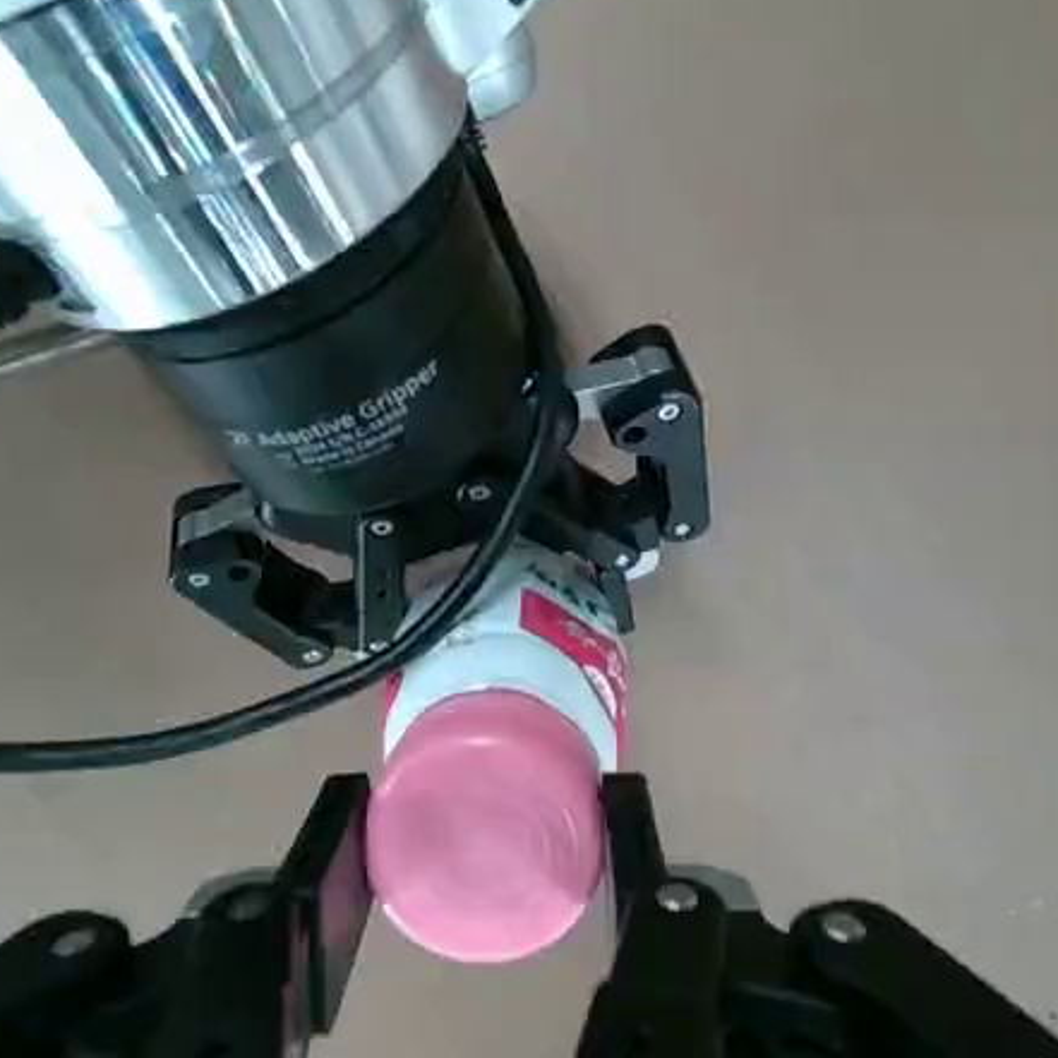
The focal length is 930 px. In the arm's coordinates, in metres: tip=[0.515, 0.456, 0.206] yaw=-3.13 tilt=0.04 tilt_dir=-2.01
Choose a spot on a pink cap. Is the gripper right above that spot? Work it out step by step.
Pink cap: at (485, 845)
Where the gripper would land: (492, 811)
Offset right in the picture ≈ -0.001 m
Offset up in the picture ≈ -0.001 m
Picture right, in the arm's axes = (cos(yaw), sin(yaw)) = (cos(-3.13), sin(-3.13)) = (-1.000, -0.012)
Picture up, in the arm's axes = (-sin(yaw), cos(yaw)) = (0.012, -1.000)
Move = offset right × picture right + offset up × picture up = -0.001 × (-1.000, -0.012) + (-0.001) × (0.012, -1.000) = (0.001, 0.001) m
Target = tip + move = (0.515, 0.456) + (0.001, 0.001) = (0.516, 0.457) m
Length of the move = √(0.001² + 0.001²) = 0.001 m
Lined up (within 0.02 m)? 0.001 < 0.02, so yes
